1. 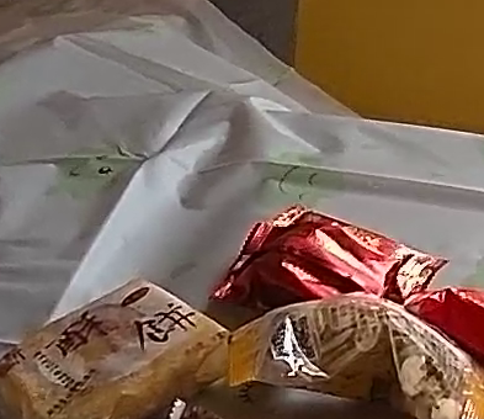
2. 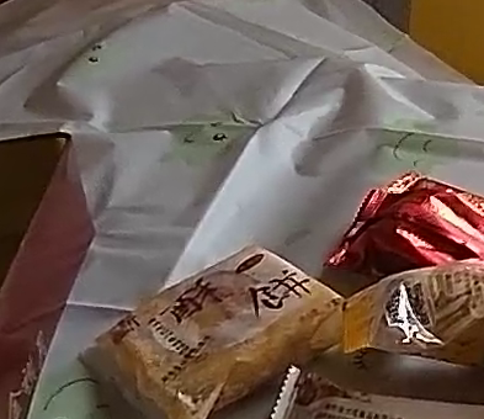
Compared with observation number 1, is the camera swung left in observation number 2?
yes

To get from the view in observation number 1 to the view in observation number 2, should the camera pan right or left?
left

